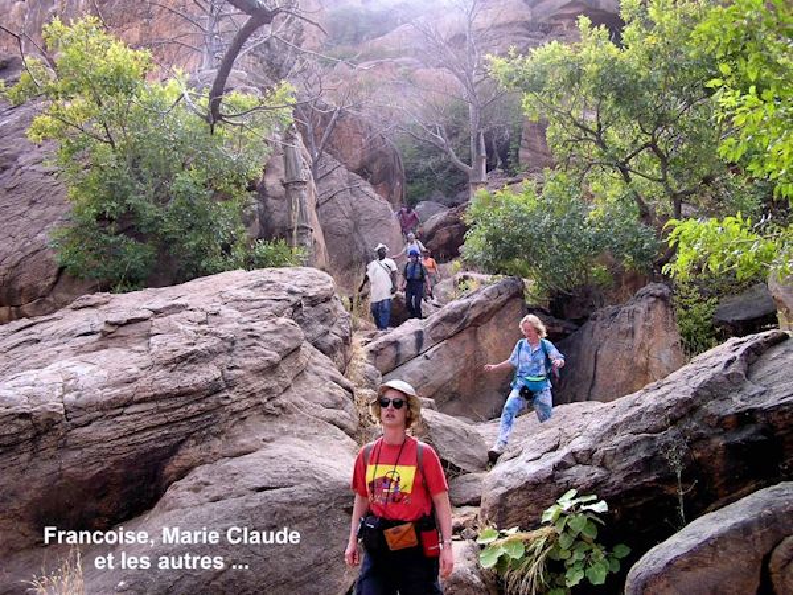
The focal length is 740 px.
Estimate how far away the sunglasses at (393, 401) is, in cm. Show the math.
Edges: (377, 401), (404, 404)
True size ≈ 15.0 cm
Apparent size = √((404 - 377)² + (404 - 401)²) = 27 px
Depth = focal length × true size / apparent size = 740 × 15.0 / 27 = 411.1 cm
